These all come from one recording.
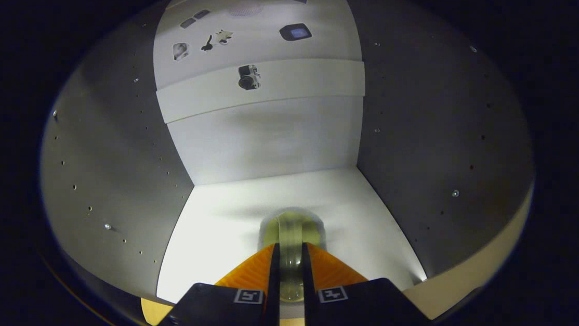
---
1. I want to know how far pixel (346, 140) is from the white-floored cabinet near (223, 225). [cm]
25.8
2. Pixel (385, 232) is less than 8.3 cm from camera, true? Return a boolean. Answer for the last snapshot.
false
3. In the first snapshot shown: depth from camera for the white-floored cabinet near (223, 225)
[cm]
21.9
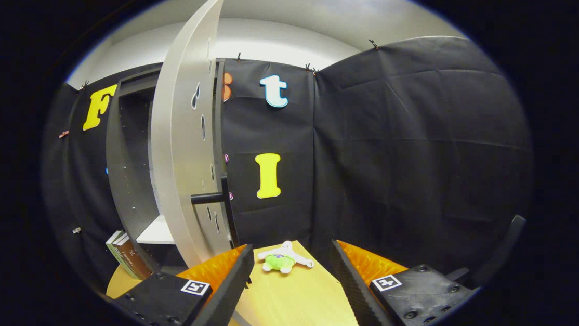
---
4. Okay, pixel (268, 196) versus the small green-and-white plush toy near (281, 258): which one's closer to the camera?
small green-and-white plush toy near (281, 258)
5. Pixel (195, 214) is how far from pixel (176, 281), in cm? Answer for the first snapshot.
13.5
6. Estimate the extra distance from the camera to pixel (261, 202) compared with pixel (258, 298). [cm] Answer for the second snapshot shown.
75.1
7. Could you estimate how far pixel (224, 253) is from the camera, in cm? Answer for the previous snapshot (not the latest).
17.6
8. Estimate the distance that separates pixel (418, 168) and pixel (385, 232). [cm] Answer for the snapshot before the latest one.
10.3
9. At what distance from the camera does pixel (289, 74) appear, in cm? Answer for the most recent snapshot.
123.1
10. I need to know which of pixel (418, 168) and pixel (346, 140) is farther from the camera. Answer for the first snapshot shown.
pixel (346, 140)
